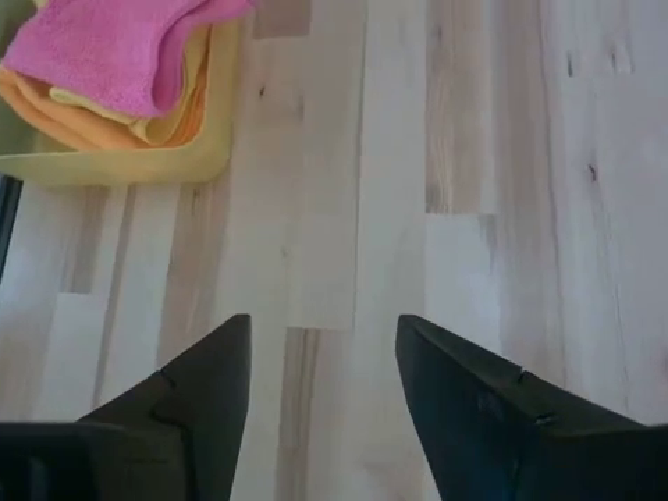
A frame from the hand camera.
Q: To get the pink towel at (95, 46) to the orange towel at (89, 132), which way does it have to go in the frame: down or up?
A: Down
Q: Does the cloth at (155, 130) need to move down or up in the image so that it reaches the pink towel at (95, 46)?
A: Up
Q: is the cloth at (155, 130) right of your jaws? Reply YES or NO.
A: NO
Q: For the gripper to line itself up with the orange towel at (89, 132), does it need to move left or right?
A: Left
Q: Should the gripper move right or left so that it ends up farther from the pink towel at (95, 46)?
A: Right
